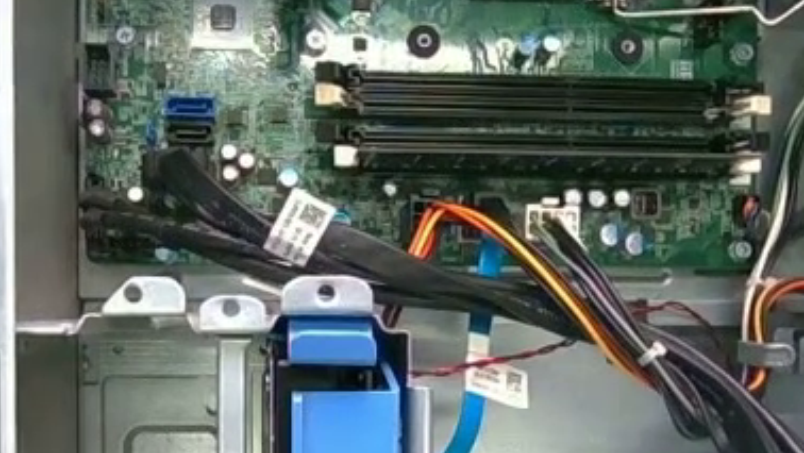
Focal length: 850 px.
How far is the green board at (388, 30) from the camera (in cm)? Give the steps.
Actual size ≈ 24.3 cm
Endpoints: (82, 13), (755, 52)
Apparent size = sqrt((755 - 82)^2 + (52 - 13)^2) = 674 px
Depth = focal length * actual size / apparent size = 850 * 24.3 / 674 = 30.6 cm
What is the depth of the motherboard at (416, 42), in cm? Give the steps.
Actual size ≈ 24.3 cm
Endpoints: (84, 42), (756, 42)
Apparent size = 756 - 84 = 672 px
Depth = focal length * actual size / apparent size = 850 * 24.3 / 672 = 30.7 cm
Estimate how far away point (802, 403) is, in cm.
26.8
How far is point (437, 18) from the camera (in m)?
0.302
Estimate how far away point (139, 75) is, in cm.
29.4
